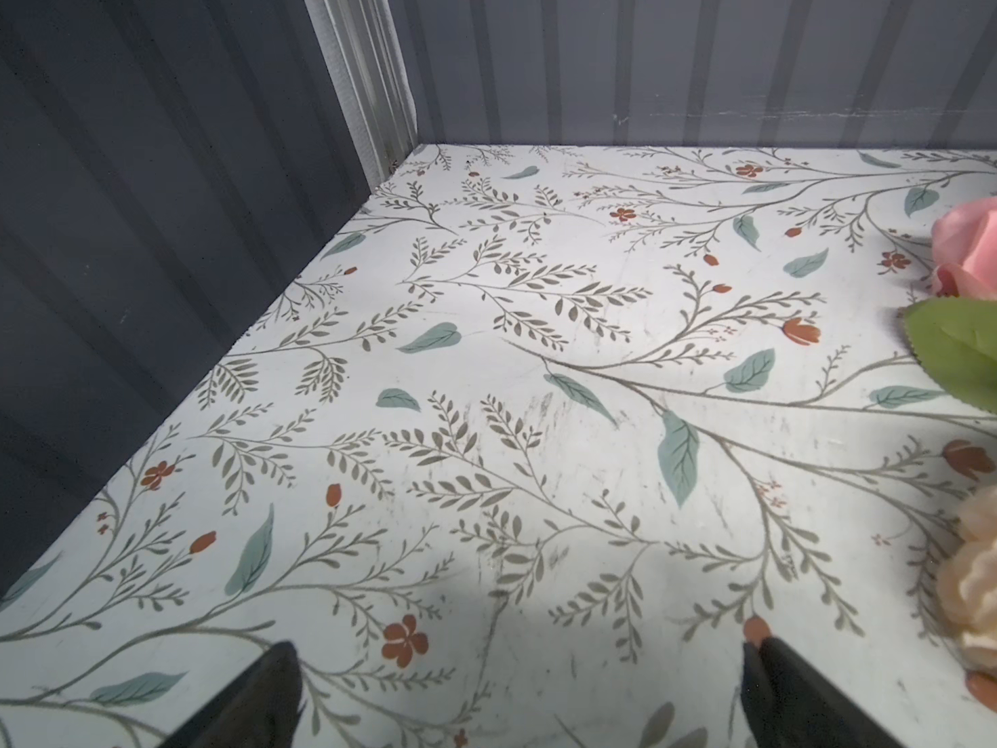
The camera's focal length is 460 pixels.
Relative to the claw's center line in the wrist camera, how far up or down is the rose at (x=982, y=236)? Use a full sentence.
Relative to where the jaws point in the wrist view, the rose at (x=982, y=236) is 0.062 m up.

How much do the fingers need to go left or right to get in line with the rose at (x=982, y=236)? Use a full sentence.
The left/right gap between the gripper fingers and the rose at (x=982, y=236) measures 0.181 m right.

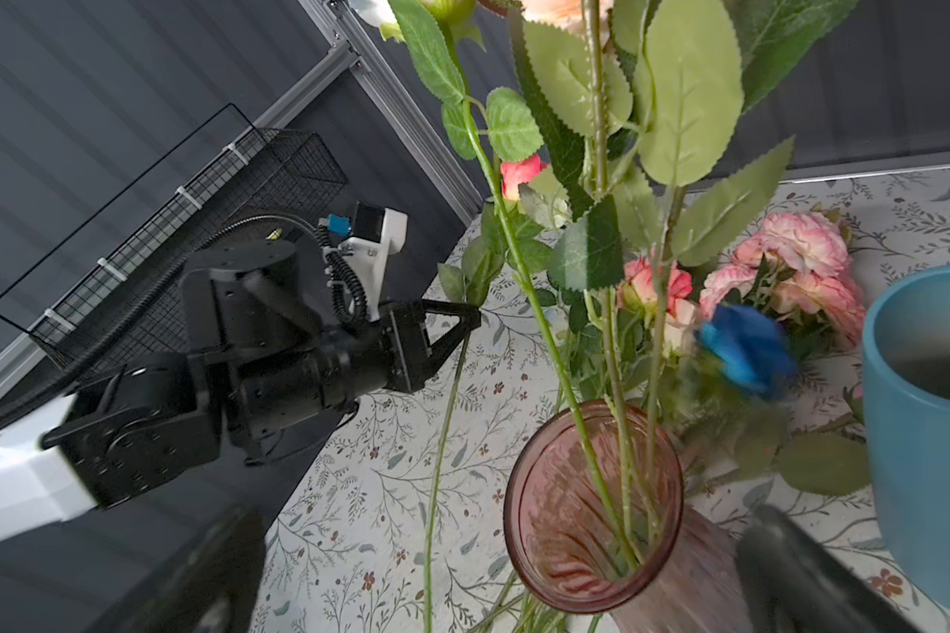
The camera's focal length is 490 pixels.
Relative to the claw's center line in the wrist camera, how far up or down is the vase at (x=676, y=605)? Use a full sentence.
Relative to where the jaws point in the wrist view, the vase at (x=676, y=605) is 0.187 m down.

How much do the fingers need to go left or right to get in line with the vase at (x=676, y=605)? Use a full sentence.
The left/right gap between the gripper fingers and the vase at (x=676, y=605) measures 0.090 m right.

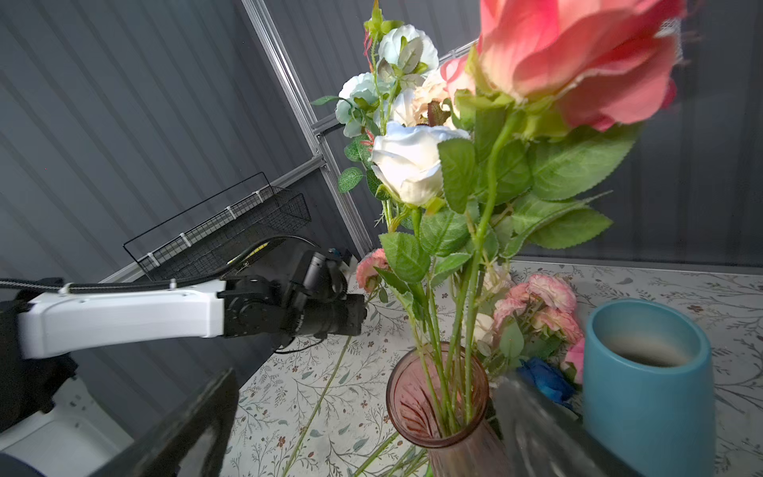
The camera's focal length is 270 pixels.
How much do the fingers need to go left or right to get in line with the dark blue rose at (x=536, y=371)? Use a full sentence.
The left/right gap between the gripper fingers and the dark blue rose at (x=536, y=371) measures 0.232 m right.

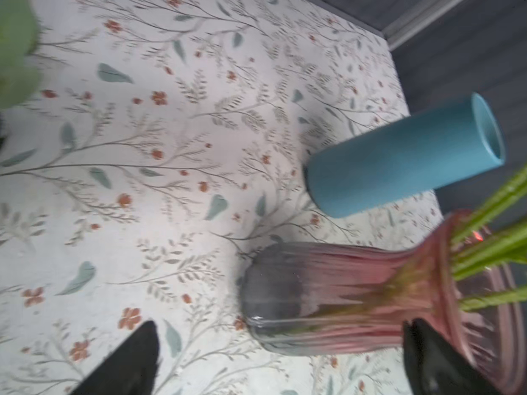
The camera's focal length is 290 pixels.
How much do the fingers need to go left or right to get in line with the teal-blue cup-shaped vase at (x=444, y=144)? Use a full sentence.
The left/right gap between the gripper fingers and the teal-blue cup-shaped vase at (x=444, y=144) measures 0.154 m right.

